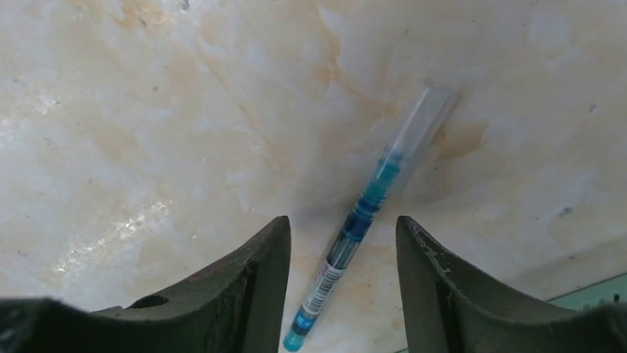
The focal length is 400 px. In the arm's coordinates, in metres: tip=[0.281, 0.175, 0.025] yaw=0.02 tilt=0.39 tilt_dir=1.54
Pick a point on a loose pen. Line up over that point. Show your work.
Loose pen: pixel (378, 176)
Where the gripper would land: (343, 216)
Error right in the picture ≈ 0.012 m
Error up in the picture ≈ 0.019 m
Picture right, in the arm's axes = (cos(yaw), sin(yaw)) = (cos(0.02), sin(0.02)) = (1.000, 0.020)
Picture up, in the arm's axes = (-sin(yaw), cos(yaw)) = (-0.020, 1.000)
Move = error right · picture right + error up · picture up = 0.012 · (1.000, 0.020) + 0.019 · (-0.020, 1.000) = (0.012, 0.019) m
New position = tip + move = (0.281, 0.175) + (0.012, 0.019) = (0.293, 0.194) m
Distance to move = √(0.012² + 0.019²) = 0.022 m
Lined up to begin with (within 0.02 m)? 0.022 ≥ 0.02, so no
